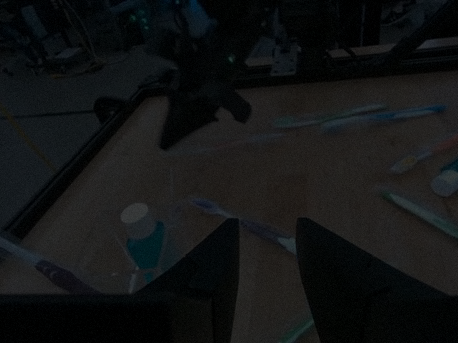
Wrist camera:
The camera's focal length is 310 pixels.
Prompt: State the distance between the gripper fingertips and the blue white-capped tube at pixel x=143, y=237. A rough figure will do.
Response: approximately 16 cm

